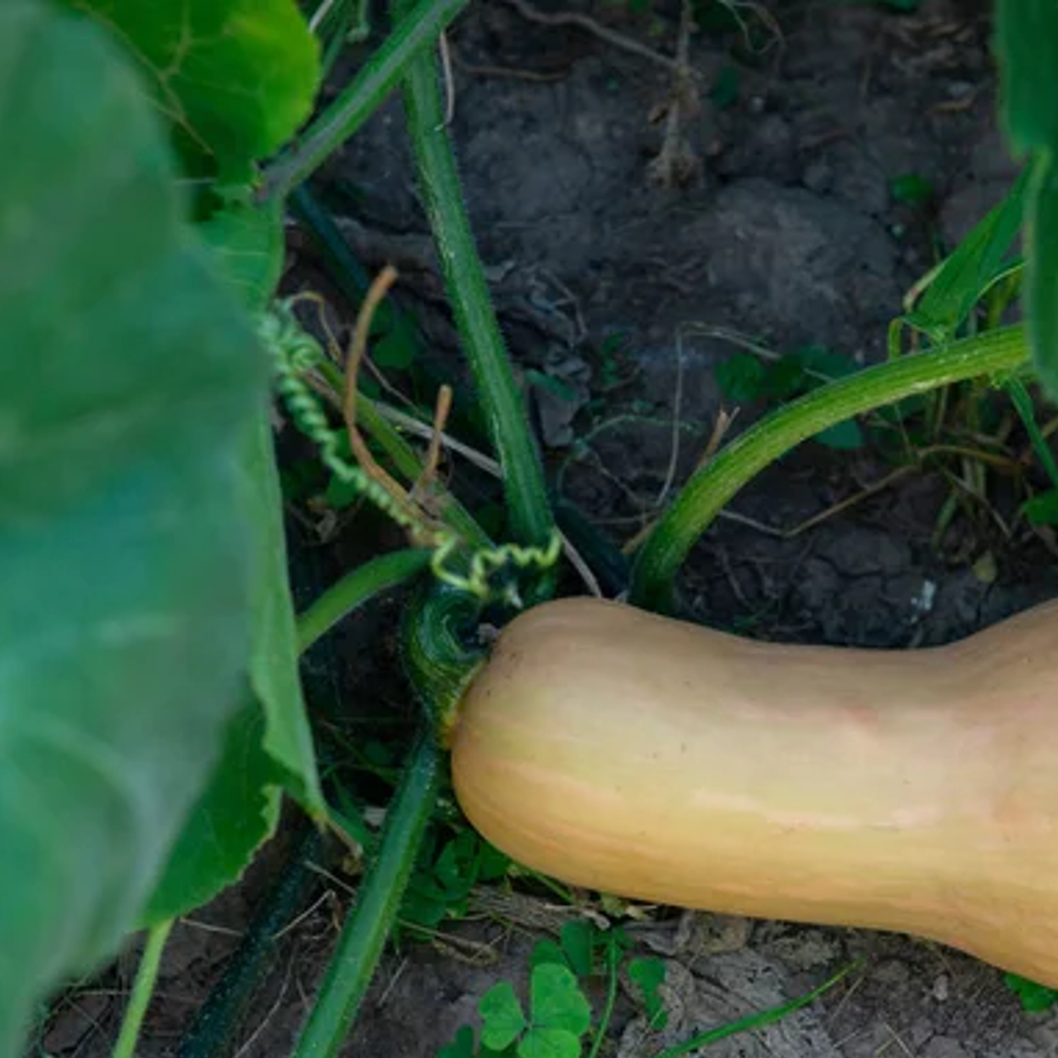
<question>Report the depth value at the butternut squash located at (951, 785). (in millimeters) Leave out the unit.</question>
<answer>763</answer>
